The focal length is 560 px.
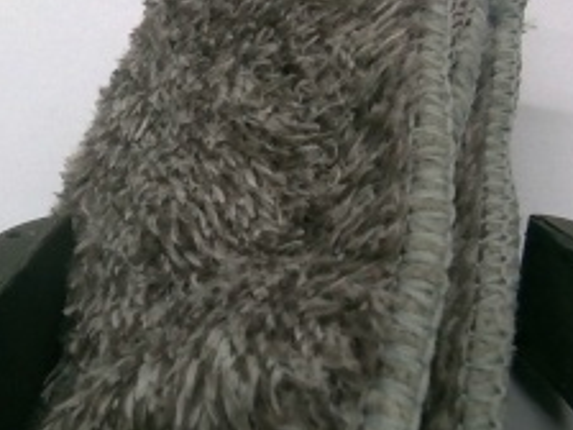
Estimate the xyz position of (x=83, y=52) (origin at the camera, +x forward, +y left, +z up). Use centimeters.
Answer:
(15.8, 5.9, 4.7)

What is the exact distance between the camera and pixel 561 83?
14.2 cm

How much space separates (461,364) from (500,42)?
0.053 meters

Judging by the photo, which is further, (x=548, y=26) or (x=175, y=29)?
(x=548, y=26)

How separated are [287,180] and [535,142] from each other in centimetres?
8.3

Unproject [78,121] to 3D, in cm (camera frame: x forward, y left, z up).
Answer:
(14.5, 5.6, 2.5)

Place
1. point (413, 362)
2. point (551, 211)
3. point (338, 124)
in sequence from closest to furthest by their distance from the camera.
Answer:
point (413, 362) < point (338, 124) < point (551, 211)

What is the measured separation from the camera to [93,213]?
0.085m

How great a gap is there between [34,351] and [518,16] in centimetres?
8.9

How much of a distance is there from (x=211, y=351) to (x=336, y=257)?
1.8 centimetres

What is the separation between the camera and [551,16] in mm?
153

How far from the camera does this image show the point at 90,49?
158mm

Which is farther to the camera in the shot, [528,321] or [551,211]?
[551,211]

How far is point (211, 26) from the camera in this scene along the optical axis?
0.092m

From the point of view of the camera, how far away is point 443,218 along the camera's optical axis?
6.4 centimetres

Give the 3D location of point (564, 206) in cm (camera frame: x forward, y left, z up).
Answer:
(12.5, -6.0, 0.2)

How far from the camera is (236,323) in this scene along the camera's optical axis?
6.2 centimetres

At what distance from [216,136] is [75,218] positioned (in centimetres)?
2.7

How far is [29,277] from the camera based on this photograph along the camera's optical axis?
0.237ft

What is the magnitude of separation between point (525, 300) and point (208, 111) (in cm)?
5.8

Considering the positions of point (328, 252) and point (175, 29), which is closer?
point (328, 252)

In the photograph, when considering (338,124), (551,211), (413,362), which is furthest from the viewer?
(551,211)

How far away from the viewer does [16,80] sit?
0.154 meters
